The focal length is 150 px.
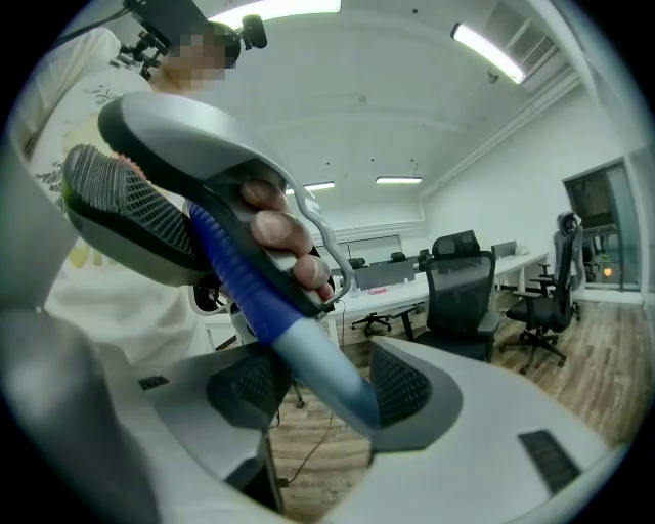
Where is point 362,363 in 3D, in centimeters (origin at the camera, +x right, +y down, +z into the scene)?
(43.5, 130.1, 173.7)

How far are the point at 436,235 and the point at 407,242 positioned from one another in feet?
3.29

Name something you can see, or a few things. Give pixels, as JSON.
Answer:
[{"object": "pale grey mop shaft", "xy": [312, 358]}]

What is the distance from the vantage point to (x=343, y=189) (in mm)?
4656

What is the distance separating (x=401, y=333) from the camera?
2290 millimetres

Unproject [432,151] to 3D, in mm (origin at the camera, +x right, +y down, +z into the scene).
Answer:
(2717, -2879, 3090)

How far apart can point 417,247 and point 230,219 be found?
5.87 m

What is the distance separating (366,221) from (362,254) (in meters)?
1.15

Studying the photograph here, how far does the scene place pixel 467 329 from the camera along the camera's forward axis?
88.6cm

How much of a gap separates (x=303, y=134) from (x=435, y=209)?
430.3cm

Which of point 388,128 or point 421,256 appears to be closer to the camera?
point 388,128

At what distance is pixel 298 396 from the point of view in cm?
115.0

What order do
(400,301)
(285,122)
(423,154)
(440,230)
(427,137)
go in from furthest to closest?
(440,230) > (423,154) > (427,137) > (285,122) > (400,301)

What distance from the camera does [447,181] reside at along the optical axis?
3.47 meters

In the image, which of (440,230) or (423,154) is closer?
(423,154)

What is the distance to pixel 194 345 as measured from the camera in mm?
1772

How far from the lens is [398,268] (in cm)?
186.9

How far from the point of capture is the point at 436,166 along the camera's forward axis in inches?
142.14
